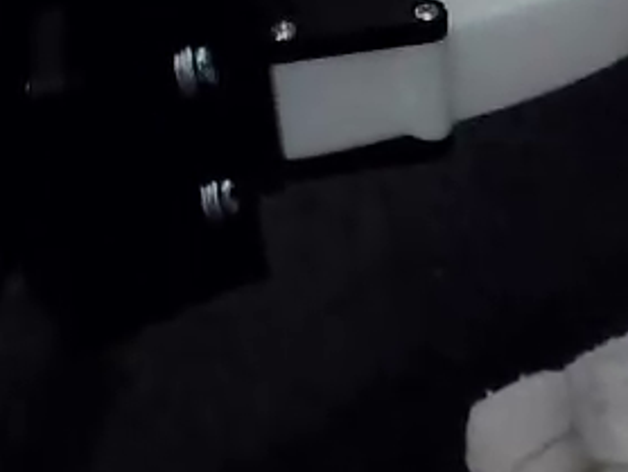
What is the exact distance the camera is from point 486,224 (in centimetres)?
27.4

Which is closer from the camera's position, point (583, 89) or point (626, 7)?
point (626, 7)

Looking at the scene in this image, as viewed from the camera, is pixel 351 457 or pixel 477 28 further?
pixel 351 457

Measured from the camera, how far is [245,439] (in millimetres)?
275

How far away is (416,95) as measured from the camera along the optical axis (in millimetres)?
149

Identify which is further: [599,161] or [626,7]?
[599,161]

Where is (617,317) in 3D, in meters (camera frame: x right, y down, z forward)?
(0.060, 0.016, 0.243)

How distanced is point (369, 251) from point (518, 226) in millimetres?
37

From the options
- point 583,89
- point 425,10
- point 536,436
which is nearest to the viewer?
point 425,10

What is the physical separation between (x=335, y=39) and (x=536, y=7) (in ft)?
0.08

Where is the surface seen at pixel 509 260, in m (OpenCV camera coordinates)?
(0.042, 0.005, 0.265)

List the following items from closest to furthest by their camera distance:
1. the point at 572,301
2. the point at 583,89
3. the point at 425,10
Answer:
1. the point at 425,10
2. the point at 572,301
3. the point at 583,89

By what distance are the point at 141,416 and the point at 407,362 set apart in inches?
2.80

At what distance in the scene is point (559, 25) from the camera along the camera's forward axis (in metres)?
0.15

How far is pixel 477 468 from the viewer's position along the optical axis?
19.1cm

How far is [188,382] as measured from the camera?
0.29m

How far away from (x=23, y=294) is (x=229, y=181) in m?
0.21

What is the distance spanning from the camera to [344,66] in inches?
5.70

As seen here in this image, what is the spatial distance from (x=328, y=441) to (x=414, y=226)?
54 millimetres

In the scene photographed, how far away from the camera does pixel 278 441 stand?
0.887 ft

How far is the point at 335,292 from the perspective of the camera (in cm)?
28.6

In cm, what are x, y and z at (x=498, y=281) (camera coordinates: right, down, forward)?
(3.9, 0.9, 26.4)

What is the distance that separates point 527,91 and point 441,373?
11.4cm
